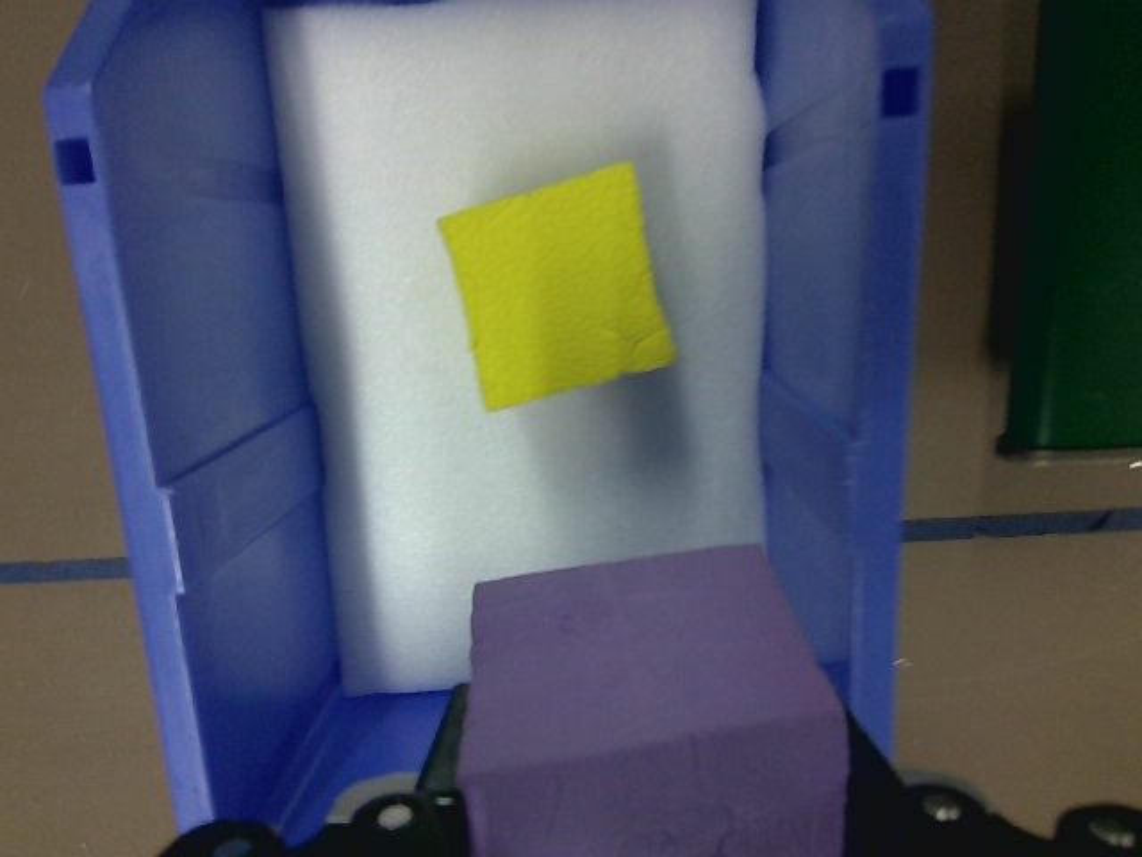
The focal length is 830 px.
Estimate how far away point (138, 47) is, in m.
0.21
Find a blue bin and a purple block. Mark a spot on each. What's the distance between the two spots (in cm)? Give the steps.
Blue bin: at (161, 120), depth ~ 21.9 cm
Purple block: at (655, 715), depth ~ 11.5 cm
Gap in the image plane ~ 17.2 cm
Depth gap = 21.9 - 11.5 = 10.4 cm
Total distance = sqrt(gap in the image plane**2 + depth gap**2) = sqrt(17.2**2 + 10.4**2) = 20.1 cm
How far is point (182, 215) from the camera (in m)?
0.23
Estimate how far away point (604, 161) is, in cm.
28.8
